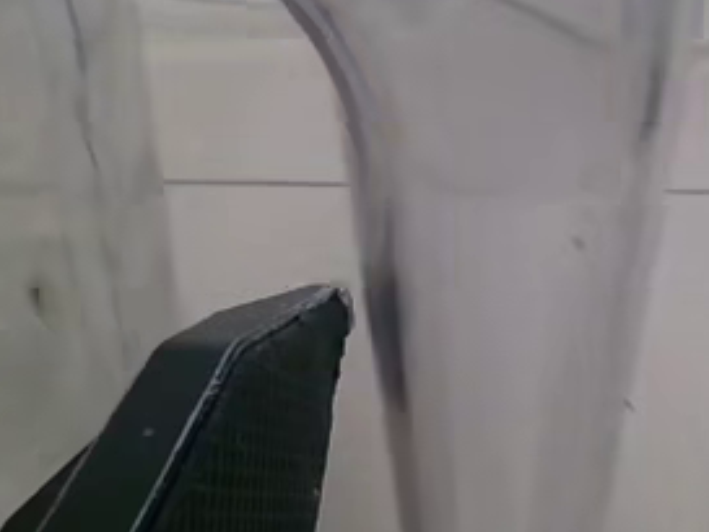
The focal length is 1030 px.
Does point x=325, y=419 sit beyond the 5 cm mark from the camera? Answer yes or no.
yes

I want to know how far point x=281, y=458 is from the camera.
The depth is 8.1 cm.

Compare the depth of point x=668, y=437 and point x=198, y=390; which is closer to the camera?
That would be point x=198, y=390.

